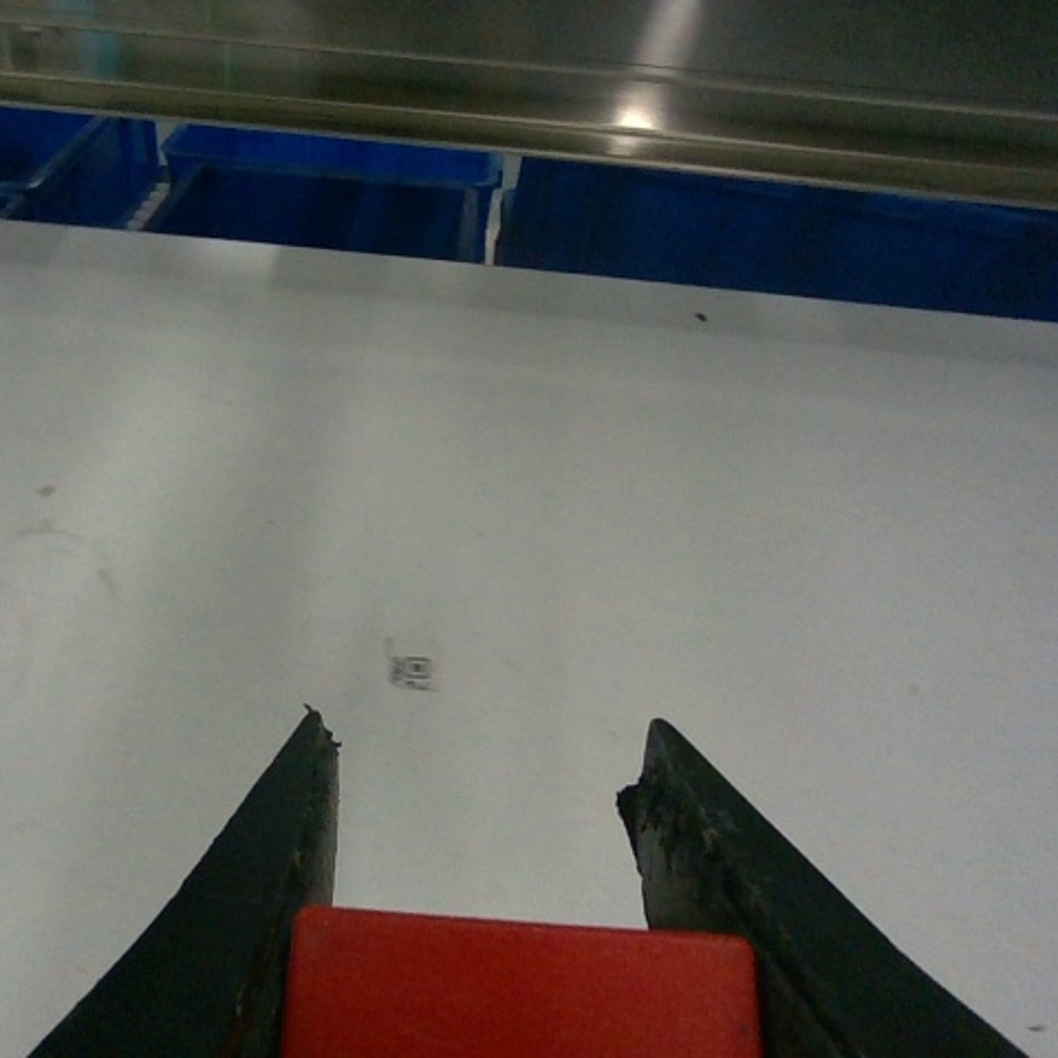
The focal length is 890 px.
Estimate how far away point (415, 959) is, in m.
0.064
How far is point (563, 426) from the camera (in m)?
0.381
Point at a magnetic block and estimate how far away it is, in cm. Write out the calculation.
Location: (519, 992)
Opposite edges: (287, 983), (754, 983)
Span in pixels = 754 - 287 = 467 px
Physical span ≈ 3.6 cm
Depth = focal length · physical span / span in pixels = 890 · 3.6 / 467 = 6.9 cm
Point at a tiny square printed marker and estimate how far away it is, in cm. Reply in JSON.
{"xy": [413, 664], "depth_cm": 30.5}
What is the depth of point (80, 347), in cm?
39.6
